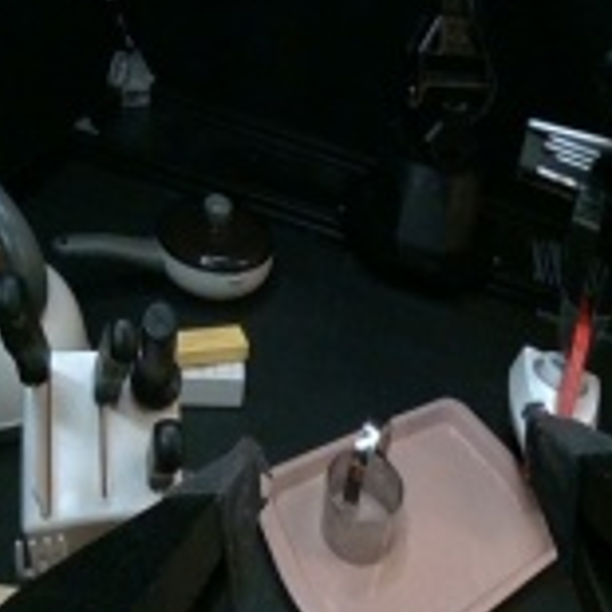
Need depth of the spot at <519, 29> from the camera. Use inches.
~31.8 inches

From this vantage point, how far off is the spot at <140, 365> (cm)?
~35.2 centimetres

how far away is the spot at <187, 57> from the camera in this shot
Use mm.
~960 millimetres

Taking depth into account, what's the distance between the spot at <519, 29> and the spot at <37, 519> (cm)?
~73.2 centimetres

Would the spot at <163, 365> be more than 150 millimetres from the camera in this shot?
yes

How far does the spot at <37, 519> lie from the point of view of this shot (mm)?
~321 millimetres

